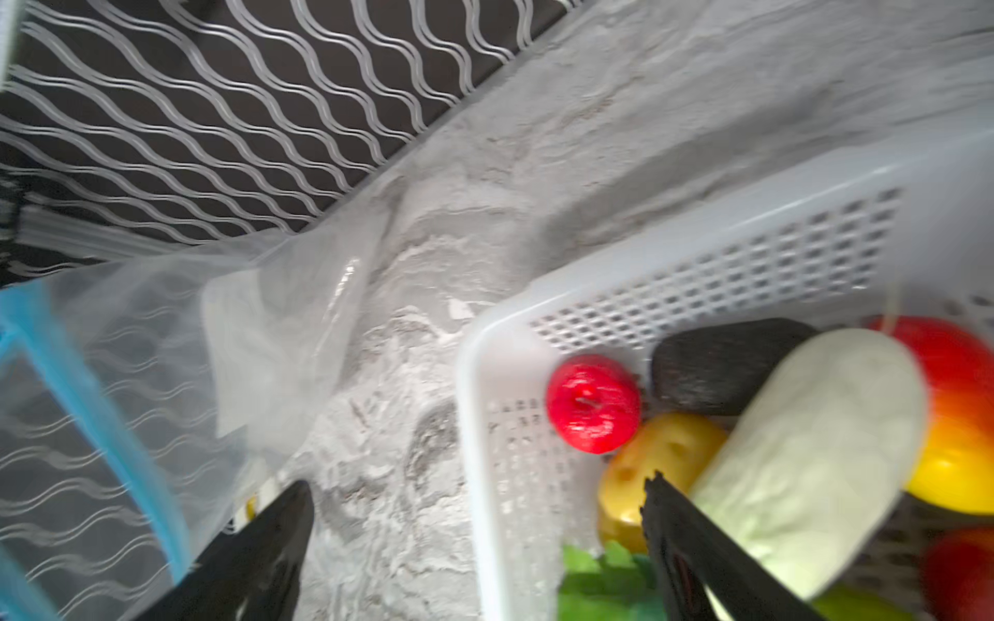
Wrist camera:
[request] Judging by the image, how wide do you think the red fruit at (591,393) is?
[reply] roughly 5.7 cm
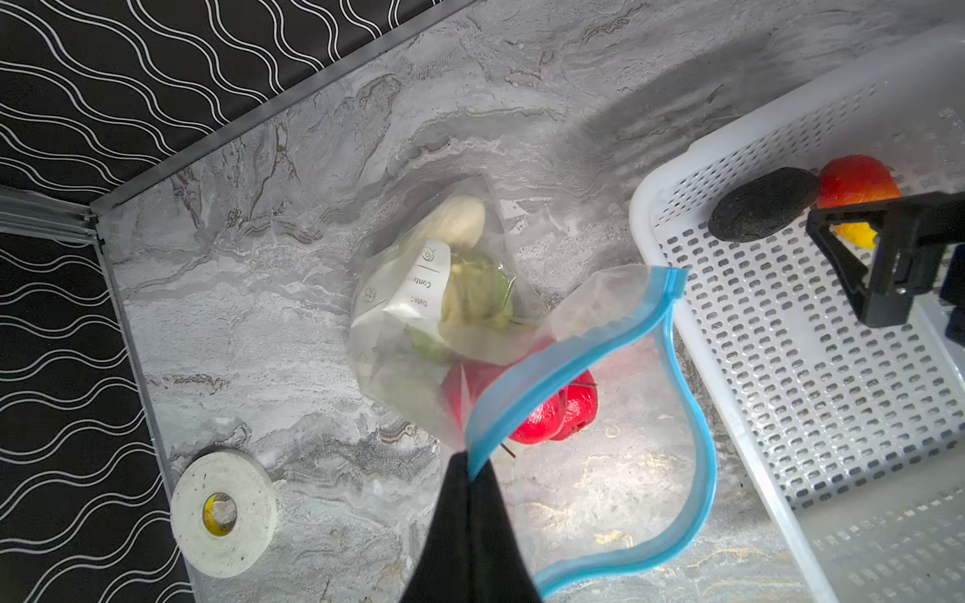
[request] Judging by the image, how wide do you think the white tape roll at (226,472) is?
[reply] roughly 12.0 cm
